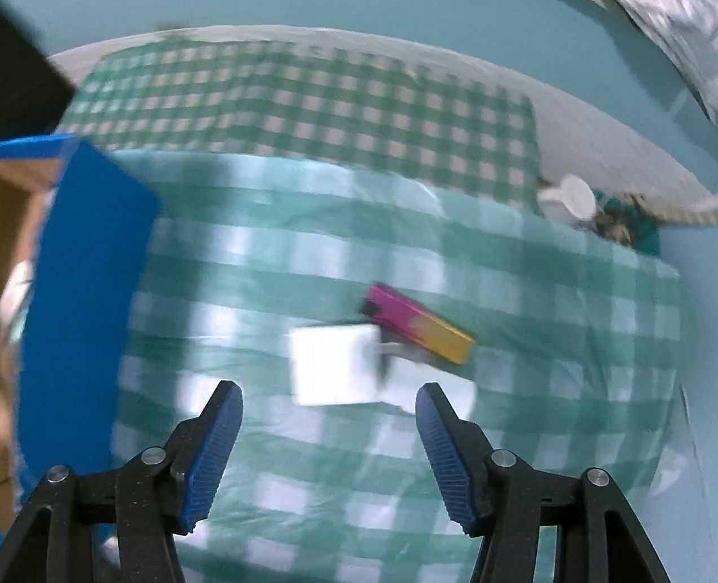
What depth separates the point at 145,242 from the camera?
22.7 cm

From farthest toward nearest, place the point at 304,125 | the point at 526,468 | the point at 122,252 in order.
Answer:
the point at 304,125 > the point at 122,252 > the point at 526,468

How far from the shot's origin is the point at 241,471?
0.705 ft

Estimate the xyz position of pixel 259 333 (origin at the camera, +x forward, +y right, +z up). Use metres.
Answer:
(0.230, -0.068, -0.029)

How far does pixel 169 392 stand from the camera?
219 mm

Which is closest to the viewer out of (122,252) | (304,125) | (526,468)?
(526,468)

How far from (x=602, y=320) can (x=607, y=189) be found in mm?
909

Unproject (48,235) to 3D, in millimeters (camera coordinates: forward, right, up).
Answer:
(124, -158, 31)

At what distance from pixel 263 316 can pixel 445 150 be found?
0.55 m

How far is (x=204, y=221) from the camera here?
23.8 cm

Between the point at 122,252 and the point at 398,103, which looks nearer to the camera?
the point at 122,252

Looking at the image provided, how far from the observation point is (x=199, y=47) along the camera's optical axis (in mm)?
624

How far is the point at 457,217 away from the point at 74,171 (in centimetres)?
25.3

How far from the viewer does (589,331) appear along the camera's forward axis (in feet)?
0.80

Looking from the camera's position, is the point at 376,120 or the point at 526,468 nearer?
the point at 526,468

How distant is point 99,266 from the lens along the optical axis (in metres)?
0.18

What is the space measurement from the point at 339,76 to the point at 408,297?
0.60 m

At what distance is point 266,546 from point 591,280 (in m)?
0.34

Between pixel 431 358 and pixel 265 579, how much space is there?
0.735ft

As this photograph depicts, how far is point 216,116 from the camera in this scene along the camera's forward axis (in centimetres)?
61.3

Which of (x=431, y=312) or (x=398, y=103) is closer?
(x=431, y=312)

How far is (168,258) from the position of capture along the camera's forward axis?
0.763ft

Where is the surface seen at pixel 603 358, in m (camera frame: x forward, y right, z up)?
(0.240, 0.212, -0.055)
